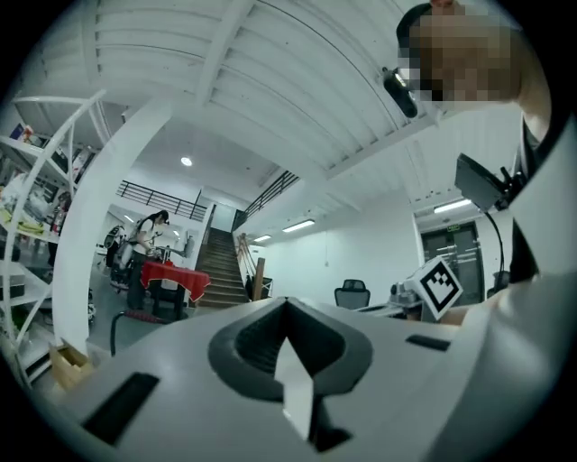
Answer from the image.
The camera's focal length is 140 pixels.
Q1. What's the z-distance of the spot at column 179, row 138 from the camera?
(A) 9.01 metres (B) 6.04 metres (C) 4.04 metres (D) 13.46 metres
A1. C

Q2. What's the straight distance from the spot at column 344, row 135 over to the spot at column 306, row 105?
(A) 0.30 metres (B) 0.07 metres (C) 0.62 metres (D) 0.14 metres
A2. C

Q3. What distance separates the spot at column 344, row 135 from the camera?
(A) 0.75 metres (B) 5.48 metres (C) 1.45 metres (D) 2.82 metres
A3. C

